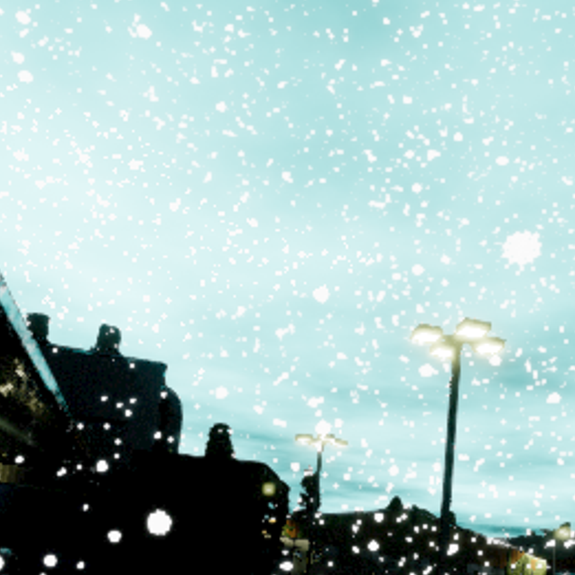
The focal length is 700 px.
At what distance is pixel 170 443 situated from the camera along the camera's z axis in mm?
30819

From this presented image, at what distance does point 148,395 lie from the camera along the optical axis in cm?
2471

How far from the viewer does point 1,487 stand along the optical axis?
22.7 m

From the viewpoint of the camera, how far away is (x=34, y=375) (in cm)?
1007

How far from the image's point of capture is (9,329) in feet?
27.0

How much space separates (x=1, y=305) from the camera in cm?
751

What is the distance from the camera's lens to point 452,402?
18.4 meters
